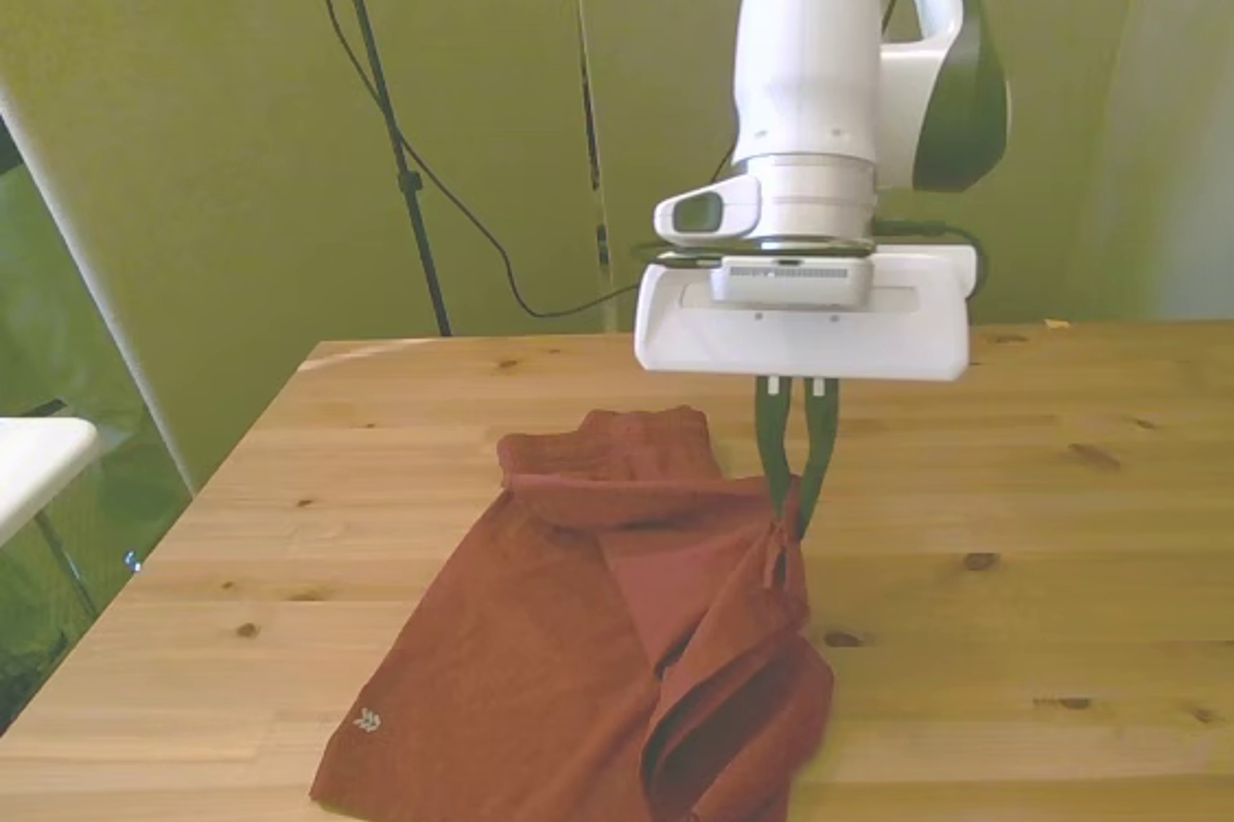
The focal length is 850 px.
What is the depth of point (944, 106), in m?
0.536
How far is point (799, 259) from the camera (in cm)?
49.0
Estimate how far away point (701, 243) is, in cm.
50.6
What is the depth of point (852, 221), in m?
0.485
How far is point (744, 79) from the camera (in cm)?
49.2
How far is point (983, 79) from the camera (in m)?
0.534
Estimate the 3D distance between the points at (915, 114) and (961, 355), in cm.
16.4
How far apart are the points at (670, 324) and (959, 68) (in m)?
0.243
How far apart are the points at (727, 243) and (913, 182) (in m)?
0.157
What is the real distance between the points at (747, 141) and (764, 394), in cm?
15.0
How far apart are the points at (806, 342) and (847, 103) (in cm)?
13.7
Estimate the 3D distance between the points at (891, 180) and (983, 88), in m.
0.079
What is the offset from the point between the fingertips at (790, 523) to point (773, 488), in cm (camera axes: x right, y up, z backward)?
-1.2, 2.3, 1.0
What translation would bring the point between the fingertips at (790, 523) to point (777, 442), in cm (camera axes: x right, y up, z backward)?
-0.9, 5.1, 1.3
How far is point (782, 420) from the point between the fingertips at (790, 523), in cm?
6.6
